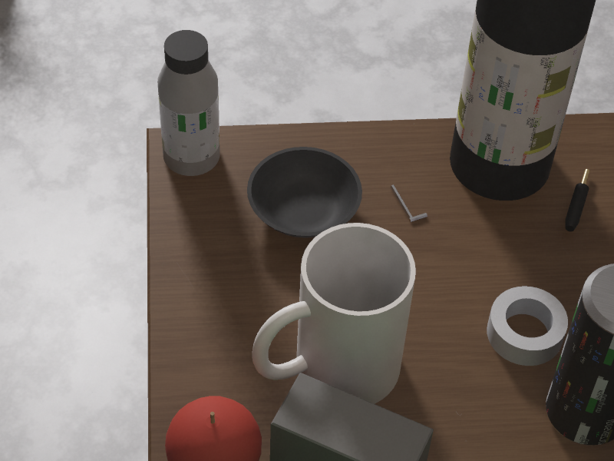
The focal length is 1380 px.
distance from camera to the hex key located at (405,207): 100.3cm.
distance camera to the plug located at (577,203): 100.2cm.
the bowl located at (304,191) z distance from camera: 100.8cm.
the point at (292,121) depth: 208.3cm.
